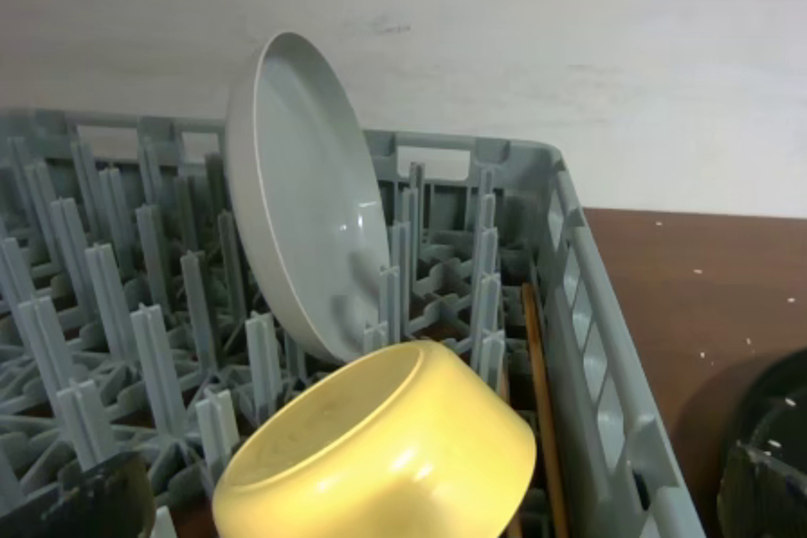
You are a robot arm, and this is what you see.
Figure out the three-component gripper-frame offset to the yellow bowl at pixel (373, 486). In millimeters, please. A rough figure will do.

left 19 mm; down 57 mm; forward 53 mm

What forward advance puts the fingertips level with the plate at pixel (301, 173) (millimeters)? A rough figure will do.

approximately 260 mm

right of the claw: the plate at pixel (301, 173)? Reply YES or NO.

NO

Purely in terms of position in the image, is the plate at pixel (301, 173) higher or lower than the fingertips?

higher

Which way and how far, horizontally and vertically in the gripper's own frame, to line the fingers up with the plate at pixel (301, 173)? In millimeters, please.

left 81 mm; down 25 mm

